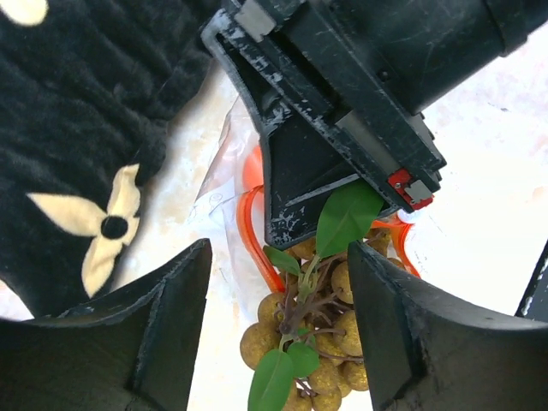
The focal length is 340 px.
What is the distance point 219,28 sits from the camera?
4.09 inches

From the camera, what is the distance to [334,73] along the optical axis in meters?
0.098

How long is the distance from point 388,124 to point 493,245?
304mm

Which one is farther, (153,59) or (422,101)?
(153,59)

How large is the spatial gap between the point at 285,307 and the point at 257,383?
43 mm

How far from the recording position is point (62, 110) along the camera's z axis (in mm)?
328

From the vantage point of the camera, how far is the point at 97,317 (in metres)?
0.070

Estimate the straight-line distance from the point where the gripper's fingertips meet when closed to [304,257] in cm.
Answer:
4.5

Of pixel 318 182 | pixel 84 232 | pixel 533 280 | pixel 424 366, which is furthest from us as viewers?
pixel 84 232

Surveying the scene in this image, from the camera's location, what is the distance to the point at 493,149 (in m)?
0.359

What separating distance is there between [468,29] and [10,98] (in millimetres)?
376

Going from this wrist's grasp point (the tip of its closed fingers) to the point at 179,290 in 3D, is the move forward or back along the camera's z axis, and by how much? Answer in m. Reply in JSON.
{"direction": "back", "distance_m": 0.045}

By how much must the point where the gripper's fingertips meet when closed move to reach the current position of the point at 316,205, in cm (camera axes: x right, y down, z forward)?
(1.7, -2.0, 1.3)

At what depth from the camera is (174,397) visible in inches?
3.92

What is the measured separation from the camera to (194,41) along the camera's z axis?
408 millimetres

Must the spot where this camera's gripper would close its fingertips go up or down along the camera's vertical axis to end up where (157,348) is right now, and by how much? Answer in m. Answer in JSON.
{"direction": "down", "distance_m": 0.018}

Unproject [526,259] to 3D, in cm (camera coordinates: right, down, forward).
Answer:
(24.5, 5.2, 32.7)

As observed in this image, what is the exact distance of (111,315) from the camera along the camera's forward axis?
0.072 meters

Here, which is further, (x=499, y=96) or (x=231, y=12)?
(x=499, y=96)

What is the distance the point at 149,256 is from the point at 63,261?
99 mm

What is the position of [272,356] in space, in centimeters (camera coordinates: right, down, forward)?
(-0.3, 8.2, 18.1)

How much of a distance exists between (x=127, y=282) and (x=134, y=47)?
0.923 feet

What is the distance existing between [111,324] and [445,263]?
0.349 metres

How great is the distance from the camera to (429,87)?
109 mm

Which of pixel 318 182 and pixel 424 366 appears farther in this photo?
pixel 318 182

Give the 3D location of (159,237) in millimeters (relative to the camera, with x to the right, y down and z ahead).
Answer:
(-154, 41, 433)

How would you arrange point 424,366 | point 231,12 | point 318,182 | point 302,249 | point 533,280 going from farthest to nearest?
1. point 533,280
2. point 302,249
3. point 318,182
4. point 231,12
5. point 424,366
